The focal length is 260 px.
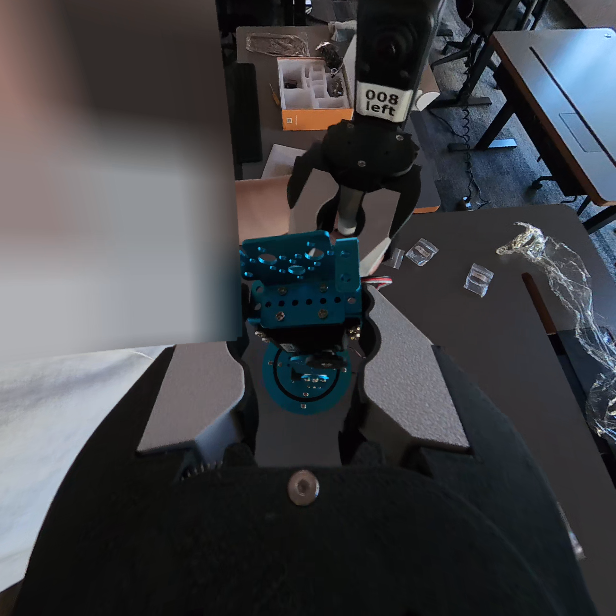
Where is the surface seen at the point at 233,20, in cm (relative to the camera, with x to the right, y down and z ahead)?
(-52.3, -202.7, 181.9)

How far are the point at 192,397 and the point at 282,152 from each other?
1.176 meters

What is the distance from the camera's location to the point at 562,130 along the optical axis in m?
1.205

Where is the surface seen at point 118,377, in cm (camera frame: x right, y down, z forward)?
(-17.6, 6.4, 24.0)

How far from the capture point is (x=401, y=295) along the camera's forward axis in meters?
0.474

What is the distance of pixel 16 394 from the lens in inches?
7.15

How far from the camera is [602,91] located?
4.333ft

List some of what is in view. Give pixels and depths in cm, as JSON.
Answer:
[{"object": "orange box", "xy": [313, 89], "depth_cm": 109.5}]

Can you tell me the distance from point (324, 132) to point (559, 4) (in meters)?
4.188

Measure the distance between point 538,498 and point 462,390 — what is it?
0.087 ft

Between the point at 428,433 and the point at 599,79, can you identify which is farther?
the point at 599,79

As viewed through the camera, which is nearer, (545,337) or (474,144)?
(545,337)

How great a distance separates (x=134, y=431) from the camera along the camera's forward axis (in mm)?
64

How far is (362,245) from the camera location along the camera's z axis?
17.3 cm

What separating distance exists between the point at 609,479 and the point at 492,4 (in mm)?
2836

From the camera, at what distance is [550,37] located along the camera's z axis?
147.8 centimetres

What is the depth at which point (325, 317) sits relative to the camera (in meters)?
0.120

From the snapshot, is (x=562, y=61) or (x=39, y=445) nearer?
(x=39, y=445)
